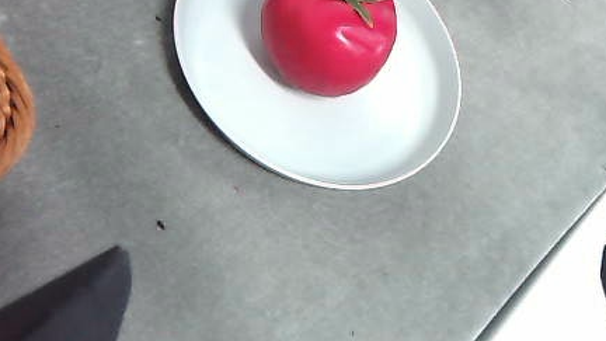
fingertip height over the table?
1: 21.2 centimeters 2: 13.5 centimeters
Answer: 1
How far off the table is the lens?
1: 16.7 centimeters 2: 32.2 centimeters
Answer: 2
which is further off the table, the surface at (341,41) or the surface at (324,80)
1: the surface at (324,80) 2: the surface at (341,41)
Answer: 2
